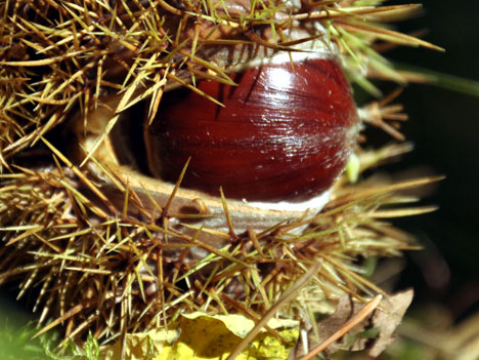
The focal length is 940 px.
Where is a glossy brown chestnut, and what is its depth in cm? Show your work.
Pixel: (258, 133)
Endpoints: (145, 151), (356, 116)
Span in pixels = √((356 − 145)² + (151 − 116)²) = 214 px
Actual span ≈ 2.7 cm
Depth = focal length × actual span ÷ span in pixels = 940 × 2.7 ÷ 214 = 11.9 cm
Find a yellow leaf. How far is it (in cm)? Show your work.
Pixel: (209, 352)
Endpoints: (109, 355), (291, 350)
Span in pixels = √((291 − 109)² + (355 − 350)²) = 182 px
Actual span ≈ 2.2 cm
Depth = focal length × actual span ÷ span in pixels = 940 × 2.2 ÷ 182 = 11.4 cm
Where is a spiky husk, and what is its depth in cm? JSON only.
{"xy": [51, 60], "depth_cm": 11.3}
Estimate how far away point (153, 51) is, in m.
0.115
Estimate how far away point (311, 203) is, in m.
0.122
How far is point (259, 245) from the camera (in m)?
0.114
